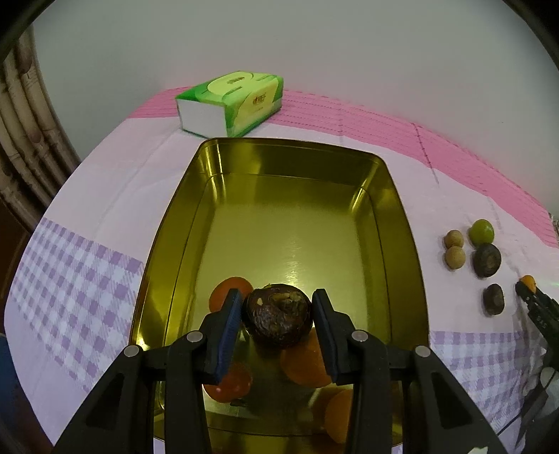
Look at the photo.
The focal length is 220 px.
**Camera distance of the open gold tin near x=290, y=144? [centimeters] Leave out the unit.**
19.2

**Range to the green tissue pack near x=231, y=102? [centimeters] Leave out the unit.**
21.7

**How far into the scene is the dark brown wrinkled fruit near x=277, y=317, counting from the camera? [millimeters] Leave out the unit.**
97

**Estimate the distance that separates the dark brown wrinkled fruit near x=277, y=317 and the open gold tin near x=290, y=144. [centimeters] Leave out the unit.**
15.3

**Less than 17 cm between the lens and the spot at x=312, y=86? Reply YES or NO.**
NO

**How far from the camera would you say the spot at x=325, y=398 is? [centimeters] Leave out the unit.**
11.4

